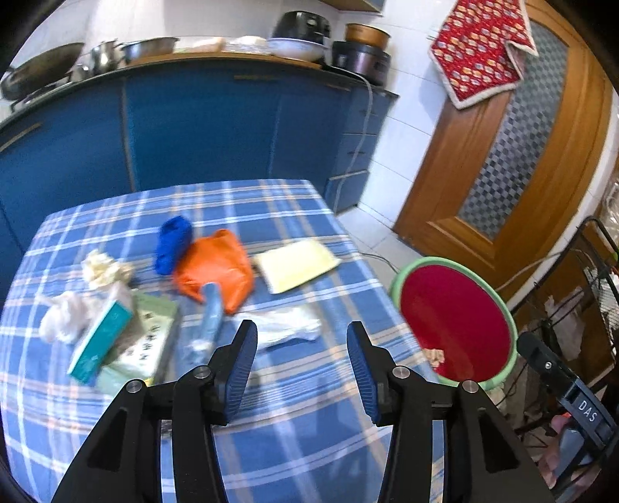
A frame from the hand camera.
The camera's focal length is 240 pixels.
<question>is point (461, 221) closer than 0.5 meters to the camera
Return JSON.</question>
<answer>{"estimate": false}</answer>
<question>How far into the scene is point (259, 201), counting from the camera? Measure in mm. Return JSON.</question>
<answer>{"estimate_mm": 371}</answer>
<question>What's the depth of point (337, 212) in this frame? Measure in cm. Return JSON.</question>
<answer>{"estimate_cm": 138.1}</answer>
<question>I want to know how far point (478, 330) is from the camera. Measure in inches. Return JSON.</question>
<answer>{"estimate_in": 14.4}</answer>
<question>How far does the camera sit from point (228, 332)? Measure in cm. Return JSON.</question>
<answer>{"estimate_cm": 20.9}</answer>
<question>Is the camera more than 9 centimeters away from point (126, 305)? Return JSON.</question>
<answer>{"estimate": true}</answer>
